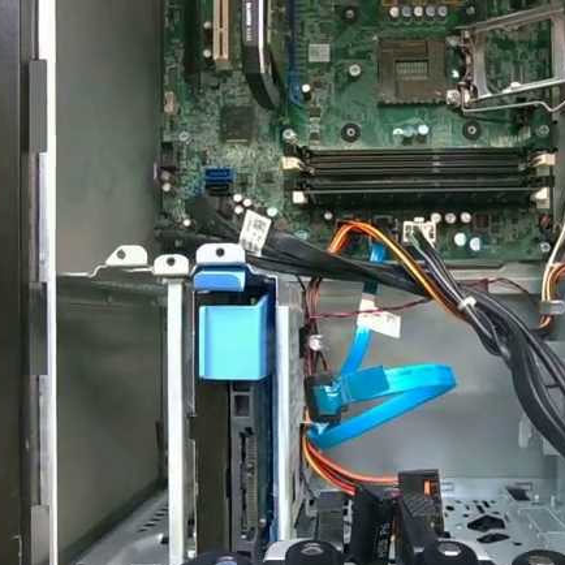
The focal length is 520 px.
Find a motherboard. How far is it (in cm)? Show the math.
Pixel: (313, 116)
Opposite edges: (163, 132), (552, 132)
Apparent span = 552 - 163 = 389 px
True span ~ 24.2 cm
Distance from the camera = focal length * true span / apparent span = 520 * 24.2 / 389 = 32.3 cm
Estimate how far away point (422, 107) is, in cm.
31.9
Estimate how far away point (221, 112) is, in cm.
32.4
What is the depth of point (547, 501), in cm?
31.7
